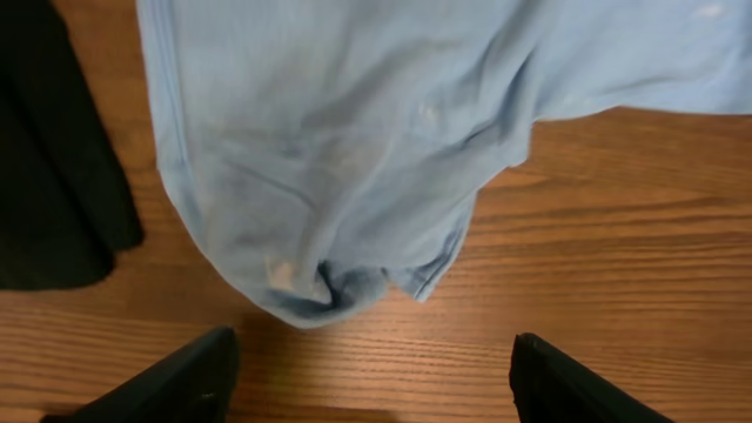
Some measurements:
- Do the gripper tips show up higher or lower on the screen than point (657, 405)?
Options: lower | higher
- higher
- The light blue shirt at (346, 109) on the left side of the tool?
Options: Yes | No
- Yes
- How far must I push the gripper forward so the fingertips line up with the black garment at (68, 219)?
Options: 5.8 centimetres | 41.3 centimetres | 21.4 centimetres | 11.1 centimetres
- 11.1 centimetres
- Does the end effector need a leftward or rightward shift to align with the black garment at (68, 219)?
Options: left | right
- left
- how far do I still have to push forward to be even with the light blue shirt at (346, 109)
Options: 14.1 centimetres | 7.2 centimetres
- 14.1 centimetres
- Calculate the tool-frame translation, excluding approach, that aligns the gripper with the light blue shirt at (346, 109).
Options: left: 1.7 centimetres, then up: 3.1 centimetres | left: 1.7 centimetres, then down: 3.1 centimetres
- left: 1.7 centimetres, then up: 3.1 centimetres
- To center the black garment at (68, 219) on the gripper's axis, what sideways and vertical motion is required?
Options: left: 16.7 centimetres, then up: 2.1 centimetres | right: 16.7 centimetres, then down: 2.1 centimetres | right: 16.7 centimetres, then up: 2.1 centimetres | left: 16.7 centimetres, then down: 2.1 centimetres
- left: 16.7 centimetres, then down: 2.1 centimetres
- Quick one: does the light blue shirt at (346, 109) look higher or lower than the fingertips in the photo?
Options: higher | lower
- higher
